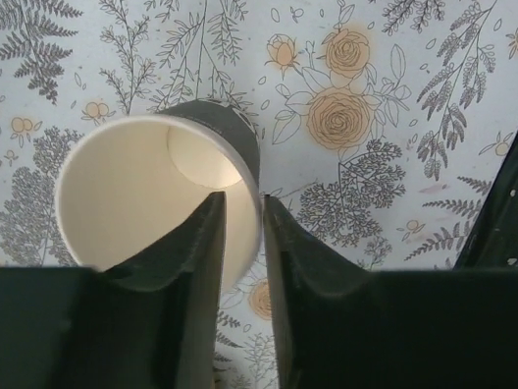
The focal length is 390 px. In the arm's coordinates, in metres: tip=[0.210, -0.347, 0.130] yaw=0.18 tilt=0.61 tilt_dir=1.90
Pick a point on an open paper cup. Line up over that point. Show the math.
Open paper cup: at (137, 203)
Going straight down, the gripper lands at: (263, 138)
Offset right in the picture ≈ -0.061 m
Offset up in the picture ≈ -0.020 m
Picture right, in the arm's axes = (cos(yaw), sin(yaw)) = (cos(0.18), sin(0.18)) = (0.984, 0.179)
Picture up, in the arm's axes = (-sin(yaw), cos(yaw)) = (-0.179, 0.984)
Move = offset right × picture right + offset up × picture up = -0.061 × (0.984, 0.179) + (-0.020) × (-0.179, 0.984) = (-0.056, -0.031) m
New position = tip + move = (0.210, -0.347) + (-0.056, -0.031) = (0.154, -0.378) m
Distance to move = √((-0.056)² + (-0.031)²) = 0.064 m
Already lined up (within 0.02 m)? 0.064 ≥ 0.02, so no
